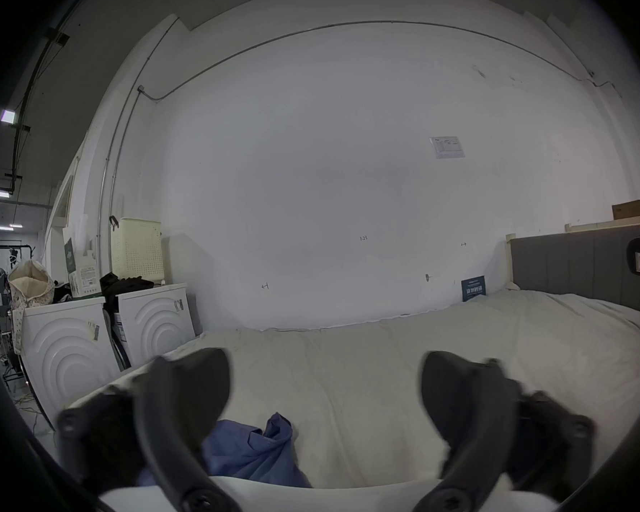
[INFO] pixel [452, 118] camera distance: 102.9 cm
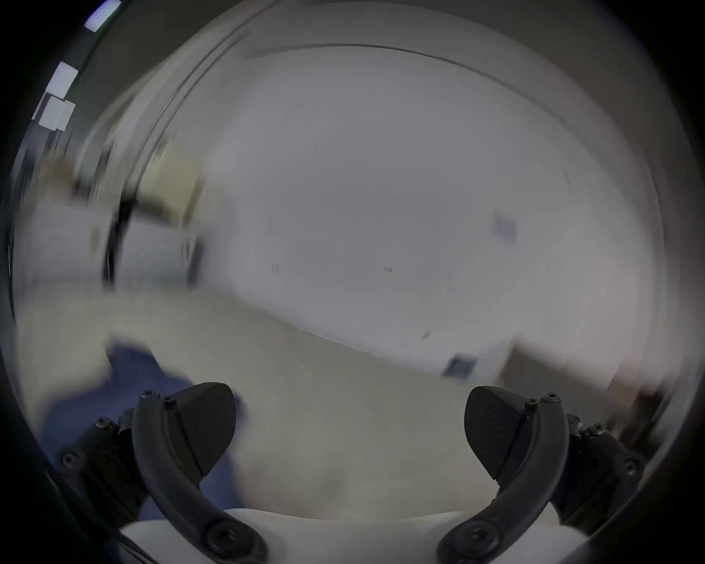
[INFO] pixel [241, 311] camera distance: 102.4 cm
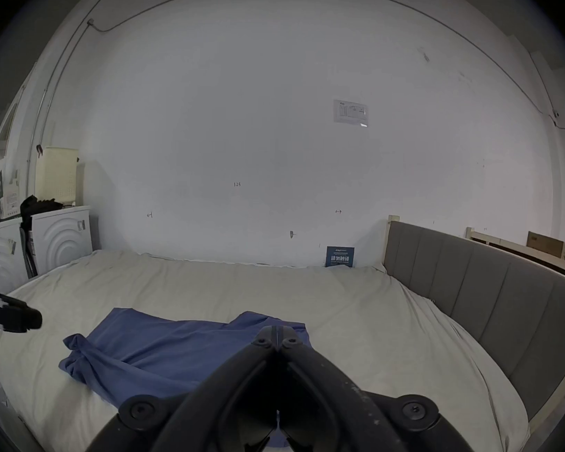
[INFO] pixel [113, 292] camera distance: 57.1 cm
